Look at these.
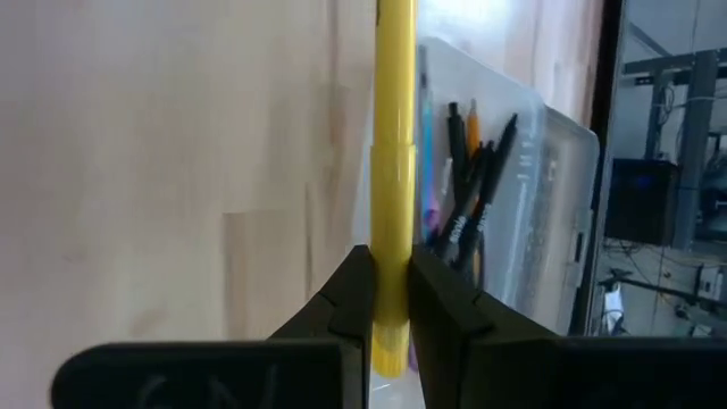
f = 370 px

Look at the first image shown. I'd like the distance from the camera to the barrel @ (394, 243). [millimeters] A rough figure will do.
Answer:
It's about 96 millimetres away.
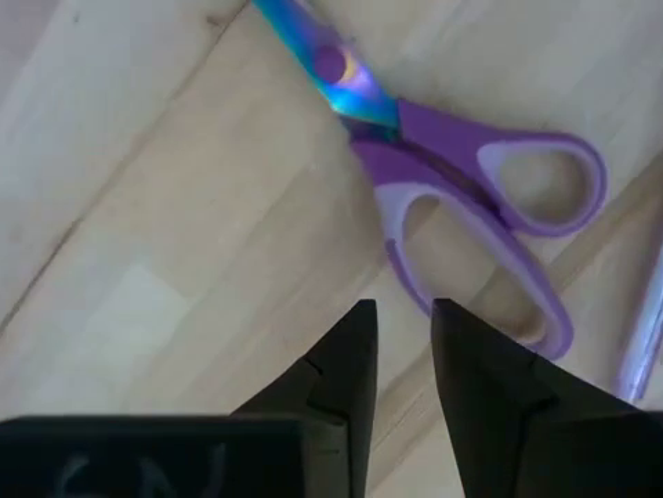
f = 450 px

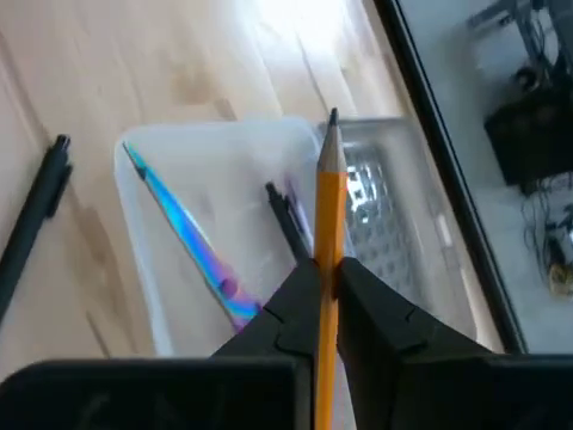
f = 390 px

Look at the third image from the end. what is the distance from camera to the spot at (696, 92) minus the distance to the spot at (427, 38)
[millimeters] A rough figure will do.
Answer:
About 1995 millimetres further away.
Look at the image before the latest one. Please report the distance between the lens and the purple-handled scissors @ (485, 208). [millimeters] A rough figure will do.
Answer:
It's 142 millimetres away.
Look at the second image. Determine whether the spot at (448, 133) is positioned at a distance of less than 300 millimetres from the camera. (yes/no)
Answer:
Yes.
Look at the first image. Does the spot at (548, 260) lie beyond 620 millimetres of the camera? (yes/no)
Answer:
No.
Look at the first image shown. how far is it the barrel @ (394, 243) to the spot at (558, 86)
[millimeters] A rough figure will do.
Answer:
340 millimetres
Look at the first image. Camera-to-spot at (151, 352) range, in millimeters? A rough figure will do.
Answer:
Maybe 35 millimetres.
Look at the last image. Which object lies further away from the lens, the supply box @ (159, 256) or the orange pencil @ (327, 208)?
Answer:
The supply box is further.
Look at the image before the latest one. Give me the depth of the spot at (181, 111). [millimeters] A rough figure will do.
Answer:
Depth: 152 millimetres.
